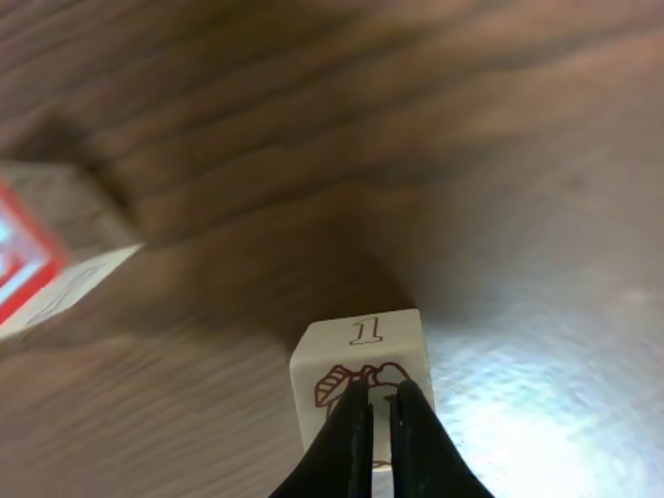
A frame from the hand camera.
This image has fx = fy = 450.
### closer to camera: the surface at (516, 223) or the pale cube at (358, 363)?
the pale cube at (358, 363)

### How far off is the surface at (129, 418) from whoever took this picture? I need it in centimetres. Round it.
14 centimetres

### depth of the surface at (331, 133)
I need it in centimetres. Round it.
12 centimetres

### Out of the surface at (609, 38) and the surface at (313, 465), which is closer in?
the surface at (313, 465)

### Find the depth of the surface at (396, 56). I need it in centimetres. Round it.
12 centimetres

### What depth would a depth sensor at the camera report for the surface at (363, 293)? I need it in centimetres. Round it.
12 centimetres

